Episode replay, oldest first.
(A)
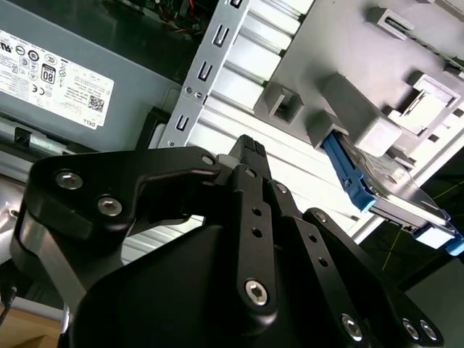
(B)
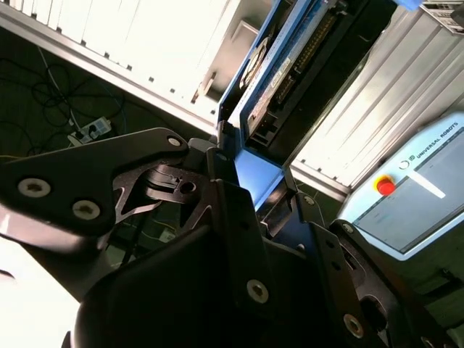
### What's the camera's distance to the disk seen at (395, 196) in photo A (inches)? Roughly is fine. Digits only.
10

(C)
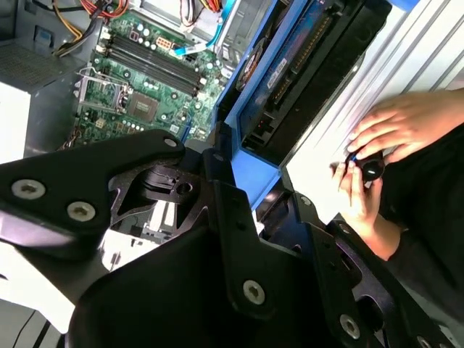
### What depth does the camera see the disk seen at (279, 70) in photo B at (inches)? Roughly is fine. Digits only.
5

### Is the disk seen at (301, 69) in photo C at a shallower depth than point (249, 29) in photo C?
yes

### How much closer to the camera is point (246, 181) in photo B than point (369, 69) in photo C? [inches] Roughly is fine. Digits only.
12

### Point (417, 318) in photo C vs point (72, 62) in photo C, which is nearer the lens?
point (417, 318) in photo C

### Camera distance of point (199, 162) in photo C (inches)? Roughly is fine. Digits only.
5

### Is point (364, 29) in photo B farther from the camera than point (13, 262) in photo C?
yes

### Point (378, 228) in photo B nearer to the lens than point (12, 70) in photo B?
yes

